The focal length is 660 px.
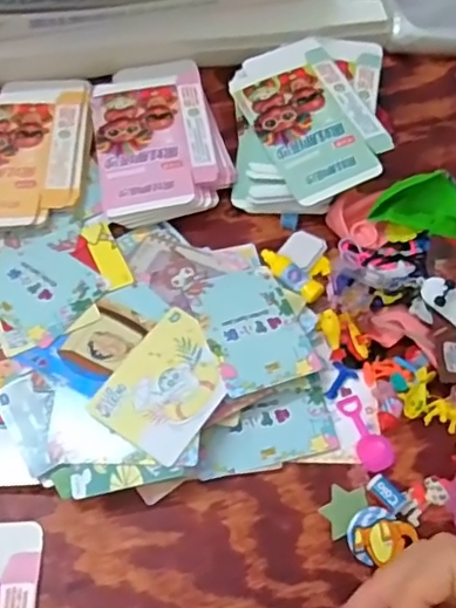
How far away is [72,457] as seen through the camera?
37.6 centimetres

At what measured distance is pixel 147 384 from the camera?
391mm

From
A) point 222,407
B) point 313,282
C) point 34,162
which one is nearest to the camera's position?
point 222,407

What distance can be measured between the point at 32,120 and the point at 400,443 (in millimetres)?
353

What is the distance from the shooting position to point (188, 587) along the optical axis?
365 mm

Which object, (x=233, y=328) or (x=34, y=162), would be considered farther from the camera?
(x=34, y=162)

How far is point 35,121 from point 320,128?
21.3 cm

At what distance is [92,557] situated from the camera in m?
0.371

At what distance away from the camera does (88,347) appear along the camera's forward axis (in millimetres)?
408

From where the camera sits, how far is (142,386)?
1.281 feet

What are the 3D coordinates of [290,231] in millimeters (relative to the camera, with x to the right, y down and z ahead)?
(45, -52, 472)

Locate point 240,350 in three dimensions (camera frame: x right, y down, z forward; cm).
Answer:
(0.8, 2.9, 40.7)

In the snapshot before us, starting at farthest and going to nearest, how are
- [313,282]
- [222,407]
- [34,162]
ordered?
[34,162] > [313,282] > [222,407]

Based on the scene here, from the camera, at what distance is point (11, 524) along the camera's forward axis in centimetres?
38.0

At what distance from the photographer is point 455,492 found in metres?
0.382

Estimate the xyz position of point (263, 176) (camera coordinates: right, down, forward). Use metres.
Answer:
(0.025, -0.090, 0.466)

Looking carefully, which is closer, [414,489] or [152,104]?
[414,489]

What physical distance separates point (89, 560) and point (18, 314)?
0.512 feet

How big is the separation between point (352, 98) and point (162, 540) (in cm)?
33.2

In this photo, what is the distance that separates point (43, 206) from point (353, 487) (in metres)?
0.276

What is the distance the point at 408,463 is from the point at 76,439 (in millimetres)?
196

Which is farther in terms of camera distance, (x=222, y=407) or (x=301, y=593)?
(x=222, y=407)

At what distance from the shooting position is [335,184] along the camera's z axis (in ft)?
1.475
